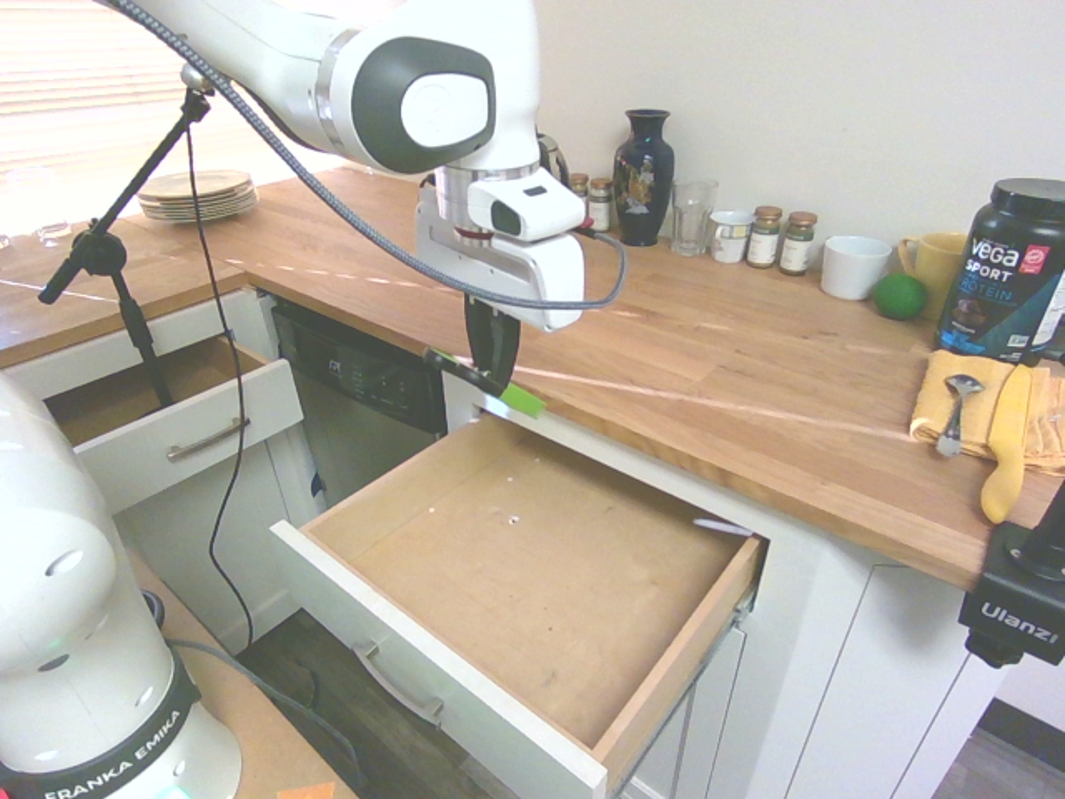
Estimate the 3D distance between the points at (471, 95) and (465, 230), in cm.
12.8
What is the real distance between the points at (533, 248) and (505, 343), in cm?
12.9
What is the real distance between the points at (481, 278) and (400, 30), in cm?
21.4
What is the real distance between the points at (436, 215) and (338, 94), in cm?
17.9
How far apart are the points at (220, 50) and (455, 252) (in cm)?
23.4
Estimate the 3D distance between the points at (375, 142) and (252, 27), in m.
0.126
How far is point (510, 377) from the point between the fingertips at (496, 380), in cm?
1.7
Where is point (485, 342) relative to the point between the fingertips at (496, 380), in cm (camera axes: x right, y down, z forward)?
-1.0, -3.7, -2.5
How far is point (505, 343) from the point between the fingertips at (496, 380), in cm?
5.7
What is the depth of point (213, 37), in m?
0.432
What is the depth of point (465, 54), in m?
0.435
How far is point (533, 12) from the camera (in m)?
0.479
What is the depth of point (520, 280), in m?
0.545
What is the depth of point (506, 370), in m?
0.641
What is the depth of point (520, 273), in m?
0.542
